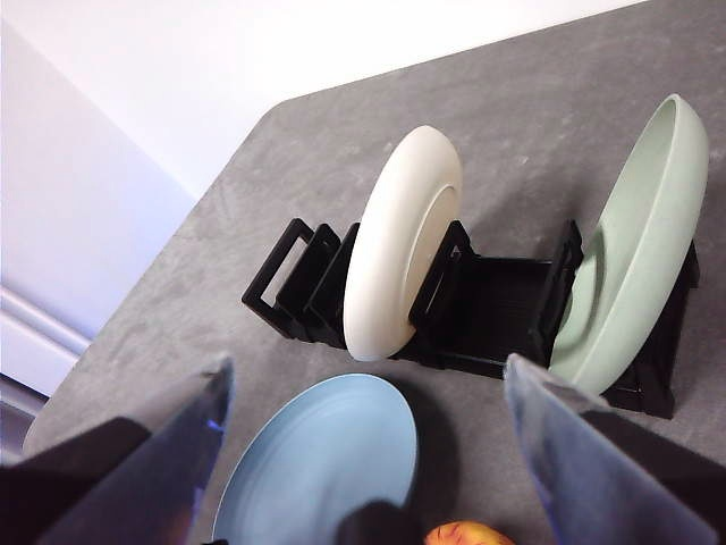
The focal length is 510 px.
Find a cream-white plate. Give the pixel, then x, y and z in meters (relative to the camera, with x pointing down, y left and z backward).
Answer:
[403,239], at (-0.022, -0.021, -0.345)

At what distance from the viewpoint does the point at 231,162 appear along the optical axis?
40.26 inches

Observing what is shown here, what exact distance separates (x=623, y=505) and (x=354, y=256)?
260mm

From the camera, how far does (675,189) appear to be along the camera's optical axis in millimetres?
234

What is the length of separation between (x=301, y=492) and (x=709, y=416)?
0.321 metres

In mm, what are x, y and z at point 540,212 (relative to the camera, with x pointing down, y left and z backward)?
(-58, -167, -507)

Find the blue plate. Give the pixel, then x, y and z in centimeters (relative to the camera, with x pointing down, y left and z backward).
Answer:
(319, 455), at (16.8, 4.8, -46.6)

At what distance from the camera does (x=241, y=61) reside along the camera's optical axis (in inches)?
40.22

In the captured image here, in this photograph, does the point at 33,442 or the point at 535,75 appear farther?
the point at 33,442

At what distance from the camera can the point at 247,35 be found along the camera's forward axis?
0.957 metres

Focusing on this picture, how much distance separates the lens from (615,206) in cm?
39.5

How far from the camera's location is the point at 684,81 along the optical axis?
51.1 cm

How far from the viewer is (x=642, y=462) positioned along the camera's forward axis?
82 millimetres

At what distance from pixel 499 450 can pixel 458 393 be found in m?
0.061

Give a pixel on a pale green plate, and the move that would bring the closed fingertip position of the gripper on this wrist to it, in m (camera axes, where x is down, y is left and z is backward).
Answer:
(635, 261), offset (-0.030, -0.119, -0.098)

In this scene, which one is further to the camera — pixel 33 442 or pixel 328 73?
pixel 328 73

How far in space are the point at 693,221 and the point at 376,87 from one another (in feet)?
2.357

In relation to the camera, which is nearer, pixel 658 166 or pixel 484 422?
pixel 658 166

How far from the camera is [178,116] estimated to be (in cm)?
123.8

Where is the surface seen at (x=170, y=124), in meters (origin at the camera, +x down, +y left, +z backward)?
(-0.364, 0.500, -1.275)
